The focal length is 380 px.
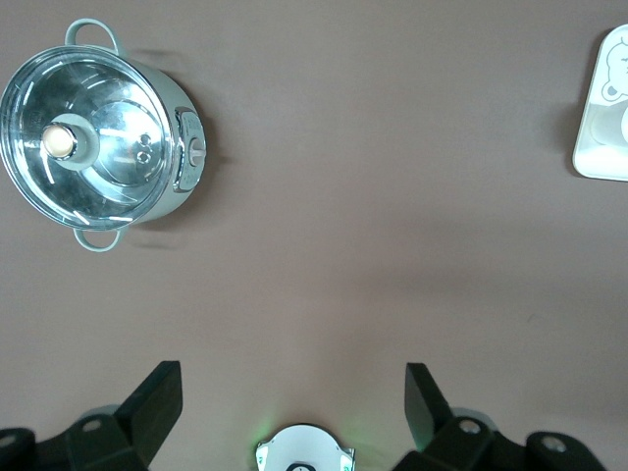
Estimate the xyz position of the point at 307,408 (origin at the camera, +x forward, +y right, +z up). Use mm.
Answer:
(722, -18, -322)

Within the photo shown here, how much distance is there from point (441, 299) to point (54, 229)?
2.285 feet

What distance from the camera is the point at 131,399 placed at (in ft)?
0.399

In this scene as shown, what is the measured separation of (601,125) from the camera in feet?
1.915

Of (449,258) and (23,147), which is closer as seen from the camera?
(23,147)

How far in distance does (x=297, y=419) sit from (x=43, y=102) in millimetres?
665

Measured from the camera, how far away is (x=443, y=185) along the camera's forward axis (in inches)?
24.47

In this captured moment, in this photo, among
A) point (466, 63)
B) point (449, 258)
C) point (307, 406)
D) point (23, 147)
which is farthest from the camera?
point (307, 406)

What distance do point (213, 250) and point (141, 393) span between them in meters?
0.556

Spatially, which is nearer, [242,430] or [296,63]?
[296,63]

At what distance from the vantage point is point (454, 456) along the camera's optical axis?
9.4 cm

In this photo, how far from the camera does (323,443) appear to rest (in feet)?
2.329

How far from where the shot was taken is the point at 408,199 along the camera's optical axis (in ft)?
2.064

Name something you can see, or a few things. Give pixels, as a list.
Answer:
- glass lid (93, 137)

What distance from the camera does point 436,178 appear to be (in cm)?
62.0

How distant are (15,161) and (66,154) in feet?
0.413

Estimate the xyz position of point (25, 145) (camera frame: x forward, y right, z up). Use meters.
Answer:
(0.520, -0.403, 0.130)

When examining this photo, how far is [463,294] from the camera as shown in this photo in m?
0.658
